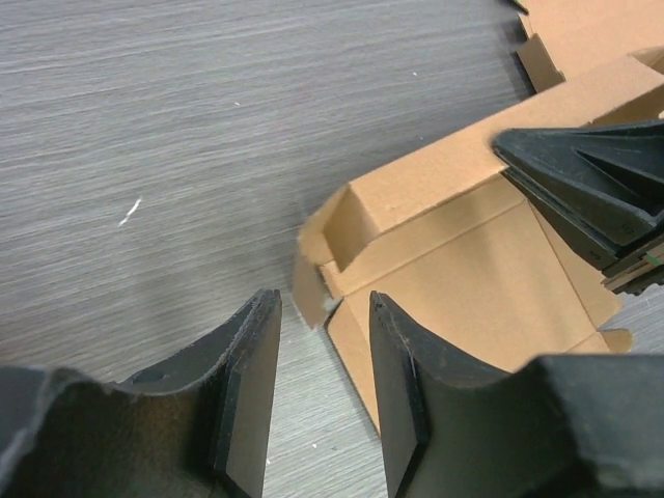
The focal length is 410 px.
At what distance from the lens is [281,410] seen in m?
0.294

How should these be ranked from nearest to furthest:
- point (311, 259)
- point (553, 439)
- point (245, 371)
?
point (553, 439) < point (245, 371) < point (311, 259)

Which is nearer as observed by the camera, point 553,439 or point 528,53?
point 553,439

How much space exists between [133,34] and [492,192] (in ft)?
1.013

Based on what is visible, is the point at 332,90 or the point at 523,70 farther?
the point at 523,70

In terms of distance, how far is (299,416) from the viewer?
11.69 inches

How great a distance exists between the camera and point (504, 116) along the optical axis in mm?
209

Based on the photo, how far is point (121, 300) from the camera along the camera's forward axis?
27.8cm

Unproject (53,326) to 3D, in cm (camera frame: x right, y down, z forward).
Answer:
(-18.5, 5.0, 26.7)

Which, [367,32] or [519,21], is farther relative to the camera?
[519,21]

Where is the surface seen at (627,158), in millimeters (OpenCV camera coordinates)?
(135, -43, 185)

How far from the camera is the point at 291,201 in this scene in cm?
31.2

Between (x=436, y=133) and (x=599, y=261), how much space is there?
188 mm

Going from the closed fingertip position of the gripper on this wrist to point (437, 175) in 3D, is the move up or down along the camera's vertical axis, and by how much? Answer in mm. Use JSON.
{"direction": "up", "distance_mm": 54}

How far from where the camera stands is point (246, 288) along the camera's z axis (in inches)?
11.73

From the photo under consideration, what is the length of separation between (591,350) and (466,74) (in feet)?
0.876

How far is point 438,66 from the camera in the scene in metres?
0.354

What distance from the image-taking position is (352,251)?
8.12 inches

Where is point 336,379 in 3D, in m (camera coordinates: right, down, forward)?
(0.003, 0.096, 0.306)

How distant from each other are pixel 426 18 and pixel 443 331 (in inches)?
10.68

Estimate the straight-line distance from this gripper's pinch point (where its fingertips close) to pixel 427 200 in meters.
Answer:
0.075

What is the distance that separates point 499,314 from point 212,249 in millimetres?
234

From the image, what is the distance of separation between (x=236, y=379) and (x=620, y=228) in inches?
6.86

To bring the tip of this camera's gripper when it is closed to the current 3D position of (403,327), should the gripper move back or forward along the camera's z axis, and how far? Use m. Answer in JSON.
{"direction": "back", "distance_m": 0.045}

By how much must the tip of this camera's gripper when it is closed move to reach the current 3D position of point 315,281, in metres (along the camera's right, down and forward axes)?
(-0.006, -0.001, 0.084)

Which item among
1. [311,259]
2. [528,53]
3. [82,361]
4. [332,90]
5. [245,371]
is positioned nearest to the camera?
[245,371]

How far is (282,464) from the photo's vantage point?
291 millimetres
